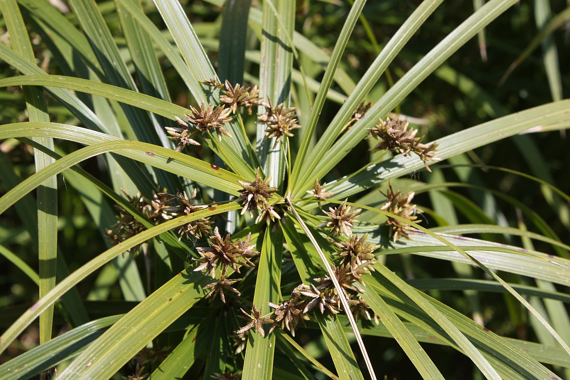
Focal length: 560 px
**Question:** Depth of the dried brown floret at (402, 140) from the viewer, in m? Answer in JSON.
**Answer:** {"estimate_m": 0.243}

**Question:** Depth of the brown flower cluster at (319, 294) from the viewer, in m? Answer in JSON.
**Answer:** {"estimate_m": 0.213}

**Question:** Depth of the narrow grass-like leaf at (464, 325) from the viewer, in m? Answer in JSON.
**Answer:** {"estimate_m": 0.237}

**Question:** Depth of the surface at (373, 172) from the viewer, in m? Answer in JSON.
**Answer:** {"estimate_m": 0.264}

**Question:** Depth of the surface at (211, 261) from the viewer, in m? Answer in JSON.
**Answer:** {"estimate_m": 0.219}

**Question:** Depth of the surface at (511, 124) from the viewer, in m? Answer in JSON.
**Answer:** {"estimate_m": 0.271}

